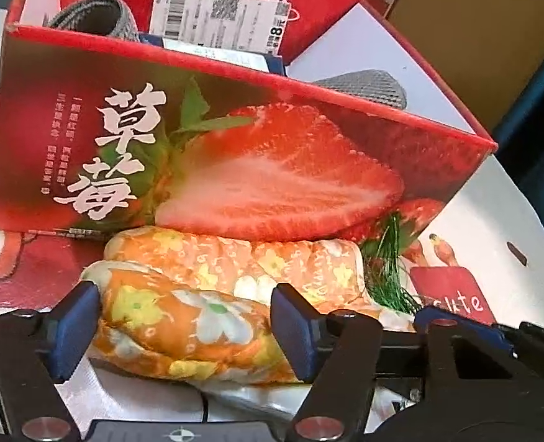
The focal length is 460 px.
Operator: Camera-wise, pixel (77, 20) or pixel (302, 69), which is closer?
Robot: Pixel (77, 20)
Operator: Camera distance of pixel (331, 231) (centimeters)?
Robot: 30.0 cm
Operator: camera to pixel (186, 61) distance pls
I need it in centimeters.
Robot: 17.6 cm
